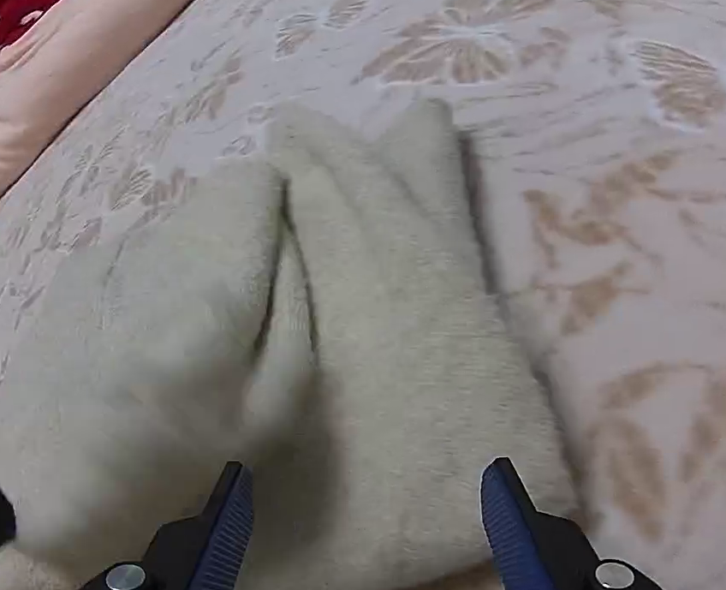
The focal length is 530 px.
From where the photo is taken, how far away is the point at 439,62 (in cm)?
31.9

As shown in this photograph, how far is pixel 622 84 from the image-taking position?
9.05 inches

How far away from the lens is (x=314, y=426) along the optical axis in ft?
0.594

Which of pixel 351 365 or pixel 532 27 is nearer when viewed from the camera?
pixel 351 365

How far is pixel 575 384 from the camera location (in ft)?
0.562

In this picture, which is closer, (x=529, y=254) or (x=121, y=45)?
(x=529, y=254)

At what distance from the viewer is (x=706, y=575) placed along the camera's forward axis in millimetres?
119

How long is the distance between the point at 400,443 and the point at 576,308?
0.082 meters

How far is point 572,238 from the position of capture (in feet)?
0.660

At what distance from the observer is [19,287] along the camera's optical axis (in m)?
0.583

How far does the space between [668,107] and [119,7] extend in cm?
97.8

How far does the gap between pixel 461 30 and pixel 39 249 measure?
0.570 meters

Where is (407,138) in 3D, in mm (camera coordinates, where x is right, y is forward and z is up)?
(22, 256, 78)

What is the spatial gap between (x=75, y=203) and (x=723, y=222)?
2.185 ft

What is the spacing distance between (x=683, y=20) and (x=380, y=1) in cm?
27.2

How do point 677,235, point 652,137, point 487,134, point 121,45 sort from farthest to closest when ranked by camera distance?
1. point 121,45
2. point 487,134
3. point 652,137
4. point 677,235

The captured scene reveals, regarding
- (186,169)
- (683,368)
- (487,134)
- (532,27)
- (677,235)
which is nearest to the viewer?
(683,368)

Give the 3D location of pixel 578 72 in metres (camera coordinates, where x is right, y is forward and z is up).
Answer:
(0.114, 0.250, 0.121)

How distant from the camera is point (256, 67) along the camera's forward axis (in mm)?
482

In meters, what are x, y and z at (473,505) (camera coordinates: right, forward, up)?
(0.033, 0.146, -0.062)

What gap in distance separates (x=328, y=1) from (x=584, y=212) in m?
0.410

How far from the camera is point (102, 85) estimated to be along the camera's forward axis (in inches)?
35.07

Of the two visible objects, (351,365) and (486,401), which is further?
(351,365)
